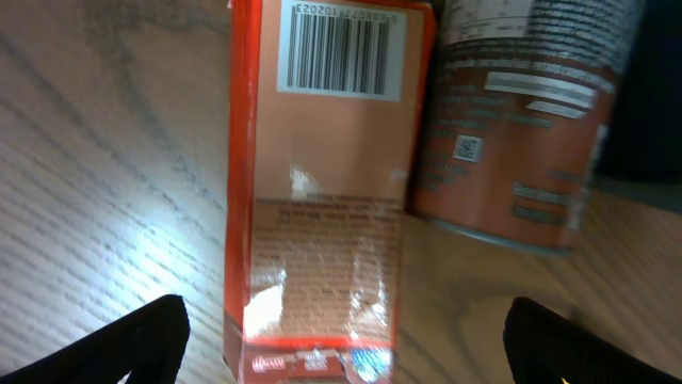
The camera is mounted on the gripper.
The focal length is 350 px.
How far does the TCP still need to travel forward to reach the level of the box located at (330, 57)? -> Approx. 45 millimeters.
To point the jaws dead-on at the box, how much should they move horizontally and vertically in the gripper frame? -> Left: 3 millimeters, up: 63 millimeters.
